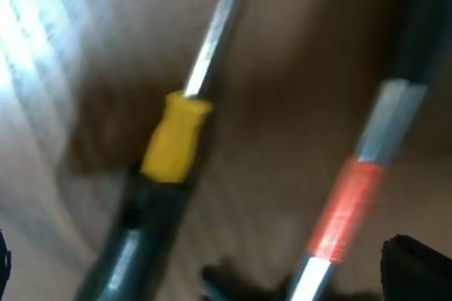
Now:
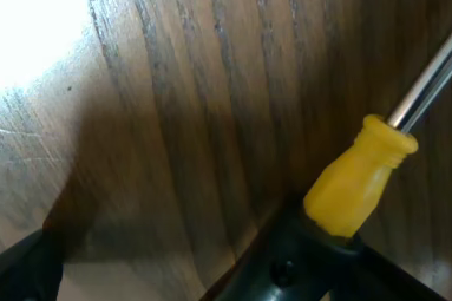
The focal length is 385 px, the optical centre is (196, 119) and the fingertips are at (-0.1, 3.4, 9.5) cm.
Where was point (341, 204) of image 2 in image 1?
[163, 160]
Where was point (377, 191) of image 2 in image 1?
[187, 147]
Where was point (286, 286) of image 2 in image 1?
[135, 227]
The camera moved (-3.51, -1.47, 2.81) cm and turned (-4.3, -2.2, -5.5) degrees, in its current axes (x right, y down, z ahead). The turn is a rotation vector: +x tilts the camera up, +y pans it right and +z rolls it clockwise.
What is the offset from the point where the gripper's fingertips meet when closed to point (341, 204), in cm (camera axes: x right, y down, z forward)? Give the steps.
Same point in image 1: (163, 160)
Lens distortion: small
With the camera's turn undone = (163, 160) rotated by (4.3, 2.2, 5.5) degrees = (176, 128)
Parallax in x = 176 - 341 = -165 px
Pixels from centre = 176 - 196 = -20 px
Depth = (focal length * move right - pixels from centre * move ahead) / parallax = (385 * (-3.51) - (-20) * 2.81) / (-165) = (-1351.35 - (-56.2)) / (-165) = -1295.15 / (-165) = 7.8 cm
Right of the camera = (x - centre x) * depth / focal length = (341 - 196) * 7.8 / 385 = 2.9 cm
Down from the camera = (y - centre y) * depth / focal length = (204 - 119) * 7.8 / 385 = 1.7 cm
From the fingertips = (right, down, depth) - fingertips = (2.9, 1.7, 7.8) - (-0.1, 3.4, 9.5) = (3.0, -1.7, -1.7) cm
Between the fingers? no
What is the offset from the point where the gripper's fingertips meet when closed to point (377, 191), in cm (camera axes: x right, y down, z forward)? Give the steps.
Same point in image 1: (187, 147)
Lens distortion: small
With the camera's turn undone = (187, 147) rotated by (4.3, 2.2, 5.5) degrees = (201, 118)
Parallax in x = 201 - 377 = -176 px
Pixels from centre = 201 - 196 = 5 px
Depth = (focal length * move right - pixels from centre * move ahead) / parallax = (385 * (-3.51) - 5 * 2.81) / (-176) = (-1351.35 - 14.05) / (-176) = -1365.4 / (-176) = 7.8 cm
Right of the camera = (x - centre x) * depth / focal length = (377 - 196) * 7.8 / 385 = 3.7 cm
Down from the camera = (y - centre y) * depth / focal length = (191 - 119) * 7.8 / 385 = 1.5 cm
From the fingertips = (right, down, depth) - fingertips = (3.7, 1.5, 7.8) - (-0.1, 3.4, 9.5) = (3.8, -1.9, -1.7) cm
Between the fingers? no
